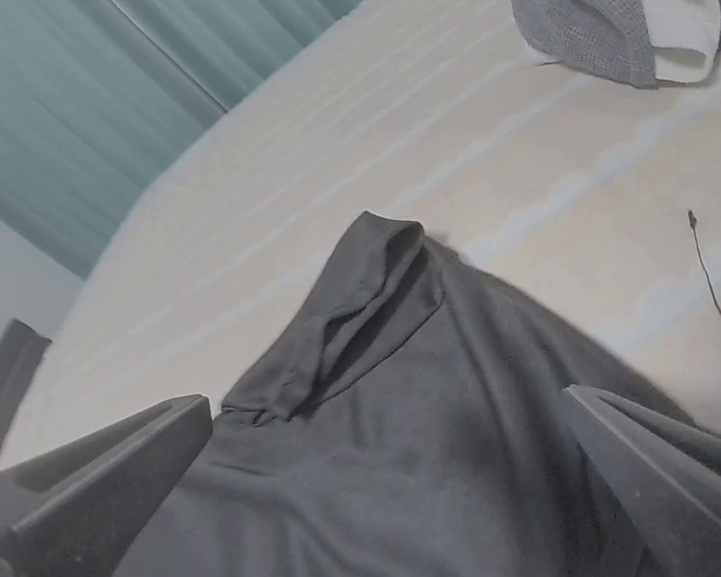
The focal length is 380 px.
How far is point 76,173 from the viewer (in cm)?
167.4

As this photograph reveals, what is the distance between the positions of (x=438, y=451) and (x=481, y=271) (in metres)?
0.09

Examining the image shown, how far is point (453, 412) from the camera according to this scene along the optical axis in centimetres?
16.0

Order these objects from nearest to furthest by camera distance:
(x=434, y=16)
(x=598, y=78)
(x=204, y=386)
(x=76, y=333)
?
(x=598, y=78)
(x=204, y=386)
(x=434, y=16)
(x=76, y=333)

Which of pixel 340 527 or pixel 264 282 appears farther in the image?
pixel 264 282

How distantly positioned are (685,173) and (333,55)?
0.67 meters

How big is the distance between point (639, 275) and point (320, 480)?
0.535 ft

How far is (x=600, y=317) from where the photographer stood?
139 millimetres

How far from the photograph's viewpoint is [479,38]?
317 millimetres

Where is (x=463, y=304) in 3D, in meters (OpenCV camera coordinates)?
(0.046, 0.008, 0.169)

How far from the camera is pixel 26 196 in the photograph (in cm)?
173.5

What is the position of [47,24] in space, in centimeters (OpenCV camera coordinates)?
(-137.1, -103.6, 109.9)

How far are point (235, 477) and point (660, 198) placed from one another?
0.835 feet

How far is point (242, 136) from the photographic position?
2.350ft

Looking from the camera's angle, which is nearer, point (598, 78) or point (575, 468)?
point (575, 468)

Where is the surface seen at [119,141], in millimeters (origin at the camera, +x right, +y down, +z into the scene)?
(-1167, -651, 1560)

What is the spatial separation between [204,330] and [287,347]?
17.5cm

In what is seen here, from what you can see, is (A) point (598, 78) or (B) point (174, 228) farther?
(B) point (174, 228)

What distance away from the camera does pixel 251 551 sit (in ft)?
0.60

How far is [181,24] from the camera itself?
1183mm

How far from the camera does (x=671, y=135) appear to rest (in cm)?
14.6

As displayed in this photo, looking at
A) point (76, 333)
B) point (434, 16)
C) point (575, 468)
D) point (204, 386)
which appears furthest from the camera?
point (76, 333)

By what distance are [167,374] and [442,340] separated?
0.962ft
